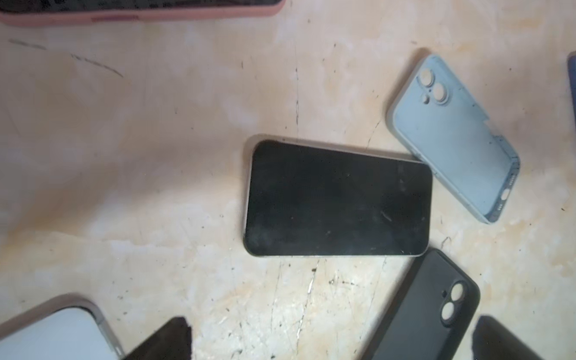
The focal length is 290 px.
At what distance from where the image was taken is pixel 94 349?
0.555 ft

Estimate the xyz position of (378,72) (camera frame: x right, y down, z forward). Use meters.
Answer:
(0.072, -0.079, 0.218)

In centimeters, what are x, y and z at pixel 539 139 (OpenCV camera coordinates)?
(26.9, -4.0, 27.4)

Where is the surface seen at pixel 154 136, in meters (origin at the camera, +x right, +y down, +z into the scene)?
(-0.073, -0.023, 0.178)

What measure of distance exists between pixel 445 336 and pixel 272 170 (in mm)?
206

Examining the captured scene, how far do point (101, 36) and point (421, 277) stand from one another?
26.1 centimetres

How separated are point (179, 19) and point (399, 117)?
163 mm

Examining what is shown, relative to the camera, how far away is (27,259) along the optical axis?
0.167 metres

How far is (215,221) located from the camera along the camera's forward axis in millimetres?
189

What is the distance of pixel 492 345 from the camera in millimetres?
78

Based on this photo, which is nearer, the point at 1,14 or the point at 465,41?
the point at 1,14

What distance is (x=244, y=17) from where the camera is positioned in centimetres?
18.6

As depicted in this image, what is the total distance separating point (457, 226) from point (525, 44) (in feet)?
0.638

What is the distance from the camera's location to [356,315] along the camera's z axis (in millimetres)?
220

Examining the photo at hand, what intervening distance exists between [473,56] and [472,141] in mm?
74

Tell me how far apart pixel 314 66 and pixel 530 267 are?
0.966 ft

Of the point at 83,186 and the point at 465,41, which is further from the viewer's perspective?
the point at 465,41

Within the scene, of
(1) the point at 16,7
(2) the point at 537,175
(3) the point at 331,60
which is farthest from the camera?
(2) the point at 537,175

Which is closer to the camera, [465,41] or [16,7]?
[16,7]

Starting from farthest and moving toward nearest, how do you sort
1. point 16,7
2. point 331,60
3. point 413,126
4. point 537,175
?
point 537,175 > point 413,126 > point 331,60 > point 16,7

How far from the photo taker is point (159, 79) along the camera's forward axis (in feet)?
0.581

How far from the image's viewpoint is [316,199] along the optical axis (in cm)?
20.0

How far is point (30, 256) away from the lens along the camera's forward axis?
0.167 meters
